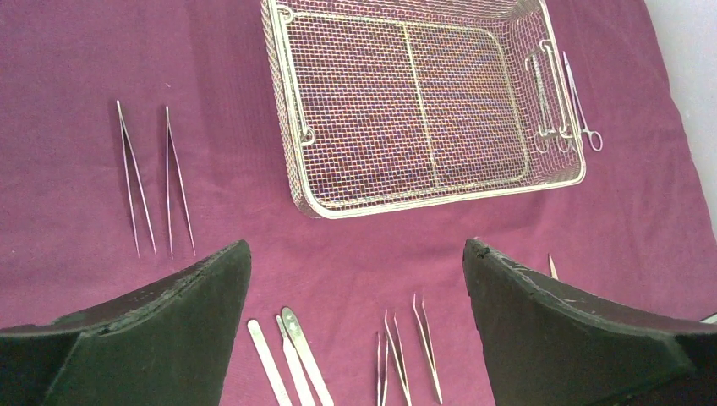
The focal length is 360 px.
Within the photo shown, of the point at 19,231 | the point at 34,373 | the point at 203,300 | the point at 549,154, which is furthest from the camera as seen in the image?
the point at 549,154

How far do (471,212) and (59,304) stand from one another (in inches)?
15.81

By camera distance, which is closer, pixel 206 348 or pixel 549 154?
pixel 206 348

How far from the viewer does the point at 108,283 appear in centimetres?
28.4

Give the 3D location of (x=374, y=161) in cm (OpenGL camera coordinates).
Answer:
(1.6, 4.6, -39.9)

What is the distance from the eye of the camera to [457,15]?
465 mm

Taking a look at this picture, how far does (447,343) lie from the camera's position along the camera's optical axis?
0.394 m

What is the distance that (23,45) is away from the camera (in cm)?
28.8

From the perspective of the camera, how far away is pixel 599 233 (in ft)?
1.708

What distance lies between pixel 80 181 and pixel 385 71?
318mm

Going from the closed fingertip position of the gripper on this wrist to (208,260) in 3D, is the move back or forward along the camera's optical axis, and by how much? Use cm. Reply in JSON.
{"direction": "back", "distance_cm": 3.2}

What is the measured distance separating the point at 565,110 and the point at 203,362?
18.74 inches

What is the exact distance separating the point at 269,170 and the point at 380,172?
0.119 meters

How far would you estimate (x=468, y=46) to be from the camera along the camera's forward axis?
18.85 inches

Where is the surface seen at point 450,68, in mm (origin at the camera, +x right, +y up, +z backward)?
(114, 173, -460)

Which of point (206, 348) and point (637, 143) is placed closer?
point (206, 348)

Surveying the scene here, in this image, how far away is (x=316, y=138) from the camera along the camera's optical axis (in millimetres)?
373

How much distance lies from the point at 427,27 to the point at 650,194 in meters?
0.458

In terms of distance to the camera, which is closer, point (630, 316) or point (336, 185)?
point (630, 316)

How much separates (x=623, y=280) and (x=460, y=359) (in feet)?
1.010

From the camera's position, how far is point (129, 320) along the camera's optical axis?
7.2cm

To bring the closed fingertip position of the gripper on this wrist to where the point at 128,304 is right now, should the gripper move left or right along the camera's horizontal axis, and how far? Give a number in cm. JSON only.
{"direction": "left", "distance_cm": 5.2}

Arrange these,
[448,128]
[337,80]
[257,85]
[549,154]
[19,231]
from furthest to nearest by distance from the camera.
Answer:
[549,154], [448,128], [337,80], [257,85], [19,231]

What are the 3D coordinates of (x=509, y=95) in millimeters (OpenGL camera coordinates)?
(203, 149, -493)

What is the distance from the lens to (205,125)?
334 millimetres

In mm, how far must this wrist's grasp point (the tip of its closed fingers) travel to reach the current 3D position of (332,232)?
217

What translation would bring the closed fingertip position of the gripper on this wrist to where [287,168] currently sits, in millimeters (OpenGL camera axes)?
(-64, 50, -182)
